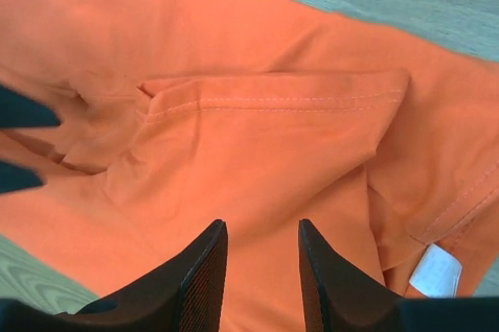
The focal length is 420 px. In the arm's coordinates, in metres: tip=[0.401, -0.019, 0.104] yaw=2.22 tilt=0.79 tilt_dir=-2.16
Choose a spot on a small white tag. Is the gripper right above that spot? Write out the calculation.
Small white tag: pixel (435, 278)
Spot straight below the gripper: (307, 195)
Offset right in the image ≈ 0.064 m
Offset up in the image ≈ -0.040 m
Image right, in the arm's axes = (cos(yaw), sin(yaw)) = (cos(2.22), sin(2.22)) = (-0.605, 0.797)
Image up, in the arm's axes = (-sin(yaw), cos(yaw)) = (-0.797, -0.605)
Move = offset right * image right + offset up * image up = 0.064 * (-0.605, 0.797) + (-0.040) * (-0.797, -0.605) = (-0.007, 0.075) m
New position = tip + move = (0.401, -0.019) + (-0.007, 0.075) = (0.394, 0.056) m
Distance to move = sqrt((-0.007)^2 + 0.075^2) = 0.075 m
Lined up (within 0.02 m)? 0.075 >= 0.02, so no
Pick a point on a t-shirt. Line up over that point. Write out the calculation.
T-shirt: pixel (212, 97)
Spot straight below the gripper: (307, 195)
Offset right in the image ≈ -0.054 m
Offset up in the image ≈ 0.052 m
Image right, in the arm's axes = (cos(yaw), sin(yaw)) = (cos(2.22), sin(2.22)) = (-0.605, 0.797)
Image up, in the arm's axes = (-sin(yaw), cos(yaw)) = (-0.797, -0.605)
Move = offset right * image right + offset up * image up = -0.054 * (-0.605, 0.797) + 0.052 * (-0.797, -0.605) = (-0.009, -0.074) m
New position = tip + move = (0.401, -0.019) + (-0.009, -0.074) = (0.392, -0.093) m
Distance to move = sqrt((-0.009)^2 + (-0.074)^2) = 0.075 m
Already lined up (within 0.02 m)? 0.075 >= 0.02, so no
